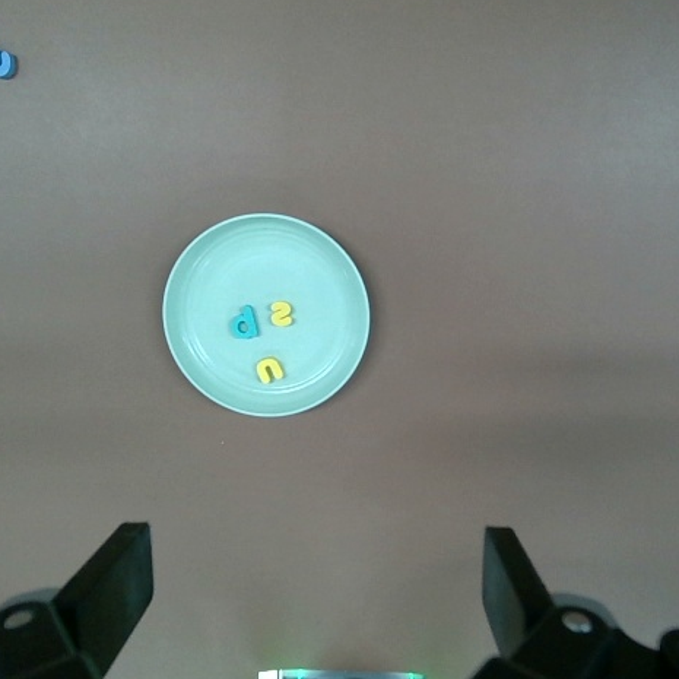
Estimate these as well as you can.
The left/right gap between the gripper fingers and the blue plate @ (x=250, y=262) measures 0.092 m left.
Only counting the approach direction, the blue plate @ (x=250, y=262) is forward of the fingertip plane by 0.398 m.
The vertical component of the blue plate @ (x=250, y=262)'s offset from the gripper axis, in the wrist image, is 0.084 m up.
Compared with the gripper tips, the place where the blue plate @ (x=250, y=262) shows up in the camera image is higher.
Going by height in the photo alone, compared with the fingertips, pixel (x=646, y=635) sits lower.
